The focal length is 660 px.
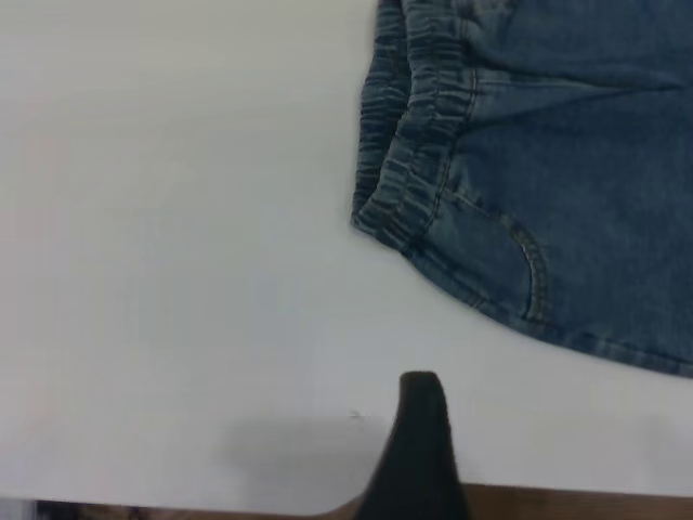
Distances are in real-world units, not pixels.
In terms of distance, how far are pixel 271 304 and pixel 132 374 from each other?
9.5 cm

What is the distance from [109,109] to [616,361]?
372 mm

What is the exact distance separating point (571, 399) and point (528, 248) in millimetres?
97

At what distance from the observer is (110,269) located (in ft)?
1.43

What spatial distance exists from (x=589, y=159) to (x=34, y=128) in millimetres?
367

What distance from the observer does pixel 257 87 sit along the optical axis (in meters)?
0.46

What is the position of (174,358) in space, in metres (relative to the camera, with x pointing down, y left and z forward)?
(0.057, 0.113, 0.420)

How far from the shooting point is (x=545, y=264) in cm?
41.0

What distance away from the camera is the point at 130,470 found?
1.314 ft

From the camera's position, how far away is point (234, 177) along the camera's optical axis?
45.2cm

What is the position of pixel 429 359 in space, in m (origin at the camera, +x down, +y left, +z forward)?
(0.058, -0.048, 0.420)

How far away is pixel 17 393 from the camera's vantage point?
41.4cm

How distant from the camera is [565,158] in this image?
0.41 meters

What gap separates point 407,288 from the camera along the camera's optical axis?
43.5cm

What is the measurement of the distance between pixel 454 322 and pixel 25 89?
0.33 meters

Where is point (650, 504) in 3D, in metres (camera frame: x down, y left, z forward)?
(0.140, -0.175, 0.397)

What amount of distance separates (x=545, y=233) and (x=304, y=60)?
201 mm

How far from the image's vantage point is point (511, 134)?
41.0 cm
